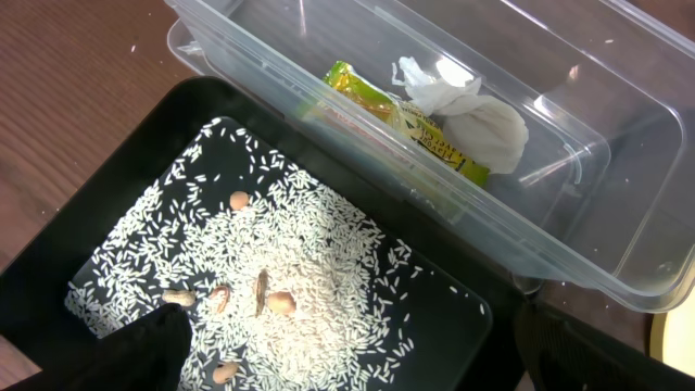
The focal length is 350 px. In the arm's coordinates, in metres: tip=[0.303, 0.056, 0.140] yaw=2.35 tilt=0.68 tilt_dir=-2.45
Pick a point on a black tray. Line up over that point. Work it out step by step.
Black tray: pixel (49, 335)
Spot straight below the gripper: (331, 294)
Error right in the image ≈ -0.169 m
Error up in the image ≈ -0.026 m
Image right, in the arm's axes = (cos(yaw), sin(yaw)) = (cos(2.35), sin(2.35)) = (-0.703, 0.711)
Image up, in the arm's axes = (-sin(yaw), cos(yaw)) = (-0.711, -0.703)
Move = error right × image right + error up × image up = -0.169 × (-0.703, 0.711) + (-0.026) × (-0.711, -0.703) = (0.137, -0.102) m
Target = tip + move = (0.303, 0.056) + (0.137, -0.102) = (0.440, -0.046) m
Distance to move = √(0.137² + (-0.102)²) = 0.171 m
Lined up before moving (within 0.02 m)? 0.171 ≥ 0.02, so no
